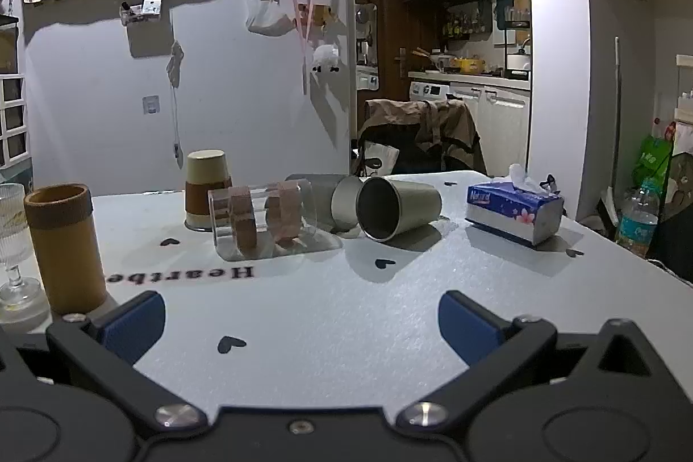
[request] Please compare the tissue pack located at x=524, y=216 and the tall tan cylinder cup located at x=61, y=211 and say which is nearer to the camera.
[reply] tall tan cylinder cup
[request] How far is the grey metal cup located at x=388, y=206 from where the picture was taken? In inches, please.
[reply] 21.8
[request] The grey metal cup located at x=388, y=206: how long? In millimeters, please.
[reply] 115
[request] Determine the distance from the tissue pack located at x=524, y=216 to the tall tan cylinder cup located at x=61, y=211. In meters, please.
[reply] 0.526
